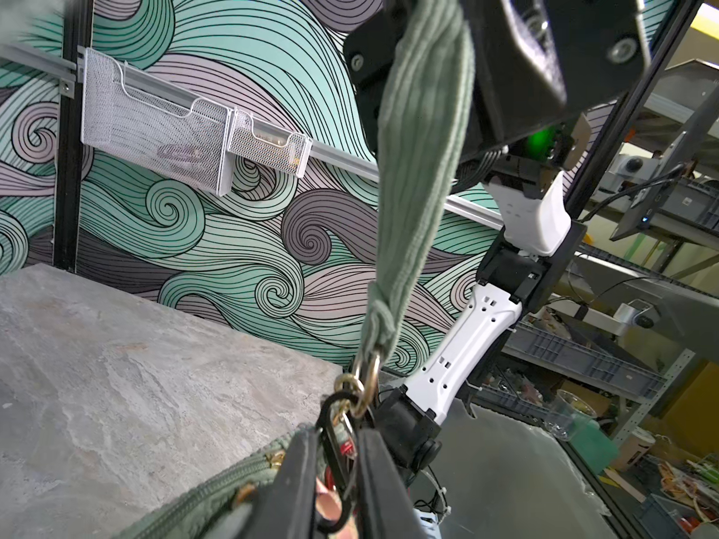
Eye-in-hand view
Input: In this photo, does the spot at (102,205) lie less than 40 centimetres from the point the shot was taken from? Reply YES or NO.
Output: NO
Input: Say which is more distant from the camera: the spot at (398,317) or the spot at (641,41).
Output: spot at (641,41)
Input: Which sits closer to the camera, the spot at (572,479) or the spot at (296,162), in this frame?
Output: spot at (296,162)
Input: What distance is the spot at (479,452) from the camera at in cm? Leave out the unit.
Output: 63.4
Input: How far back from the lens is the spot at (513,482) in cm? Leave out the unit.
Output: 59.7
